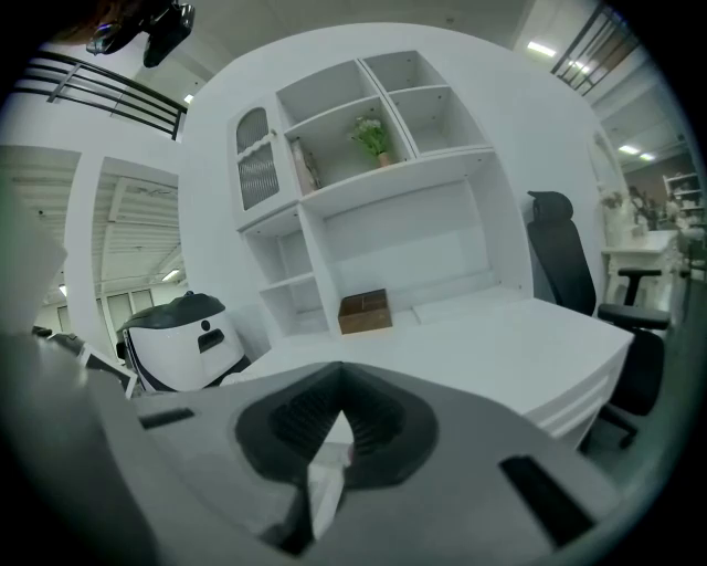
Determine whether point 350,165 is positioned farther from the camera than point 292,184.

yes

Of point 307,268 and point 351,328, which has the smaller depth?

point 351,328

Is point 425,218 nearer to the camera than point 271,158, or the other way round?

point 271,158

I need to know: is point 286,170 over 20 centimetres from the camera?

yes

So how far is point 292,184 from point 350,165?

about 31.0 centimetres

